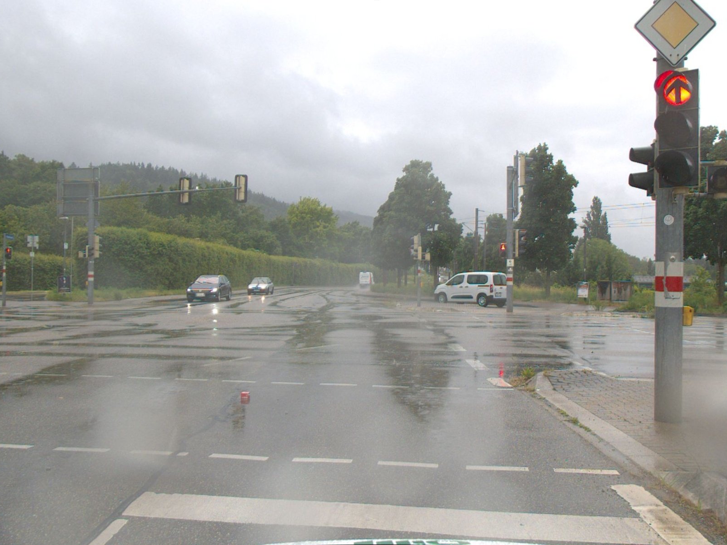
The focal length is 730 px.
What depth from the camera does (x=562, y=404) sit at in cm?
855

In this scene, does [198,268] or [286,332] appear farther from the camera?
[198,268]

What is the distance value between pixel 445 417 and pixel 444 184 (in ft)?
156

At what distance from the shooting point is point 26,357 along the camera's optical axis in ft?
42.3

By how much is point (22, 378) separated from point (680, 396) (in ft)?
29.3

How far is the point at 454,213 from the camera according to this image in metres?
54.8

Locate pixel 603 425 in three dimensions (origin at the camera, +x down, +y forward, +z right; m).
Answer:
(1.48, 7.39, 2.43)

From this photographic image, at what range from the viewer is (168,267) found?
52620 mm

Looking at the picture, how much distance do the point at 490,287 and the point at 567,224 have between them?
29.6ft

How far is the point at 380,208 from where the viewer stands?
213 ft

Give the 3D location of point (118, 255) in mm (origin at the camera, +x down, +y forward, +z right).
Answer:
(-1085, 48449, -16114)

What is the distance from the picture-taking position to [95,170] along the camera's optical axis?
3858 cm

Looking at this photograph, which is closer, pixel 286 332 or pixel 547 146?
pixel 286 332

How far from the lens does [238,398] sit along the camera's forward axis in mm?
8941

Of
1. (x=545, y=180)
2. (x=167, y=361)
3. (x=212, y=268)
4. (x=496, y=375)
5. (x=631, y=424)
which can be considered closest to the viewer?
(x=631, y=424)

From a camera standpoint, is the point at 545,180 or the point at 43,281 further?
the point at 43,281

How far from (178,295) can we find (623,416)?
43813 mm

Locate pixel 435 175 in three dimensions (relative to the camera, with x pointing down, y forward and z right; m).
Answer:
(-6.75, 53.16, 5.24)

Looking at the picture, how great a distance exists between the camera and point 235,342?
15.9 meters

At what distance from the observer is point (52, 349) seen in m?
14.3

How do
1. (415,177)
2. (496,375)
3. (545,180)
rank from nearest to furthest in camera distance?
(496,375) < (545,180) < (415,177)

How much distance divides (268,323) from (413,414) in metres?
14.5

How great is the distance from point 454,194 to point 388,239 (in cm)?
609
